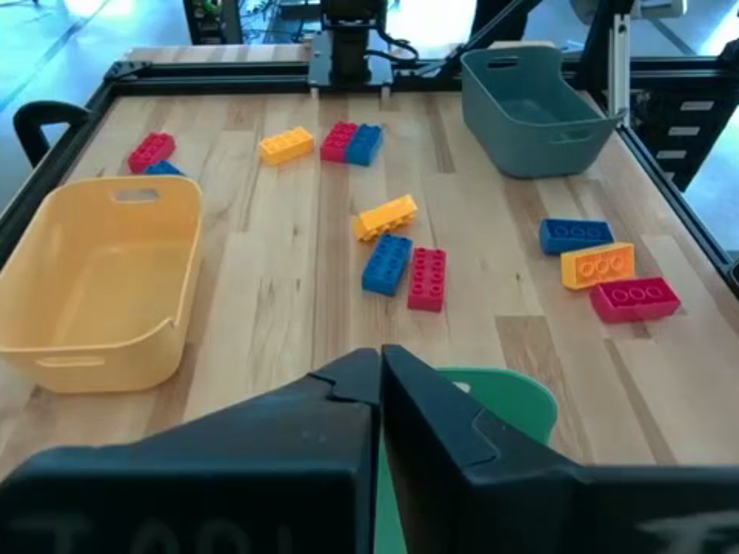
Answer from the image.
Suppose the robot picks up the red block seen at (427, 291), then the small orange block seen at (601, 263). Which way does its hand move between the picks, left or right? Right
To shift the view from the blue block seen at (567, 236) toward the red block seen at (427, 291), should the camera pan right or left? Left
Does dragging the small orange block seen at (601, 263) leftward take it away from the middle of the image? No
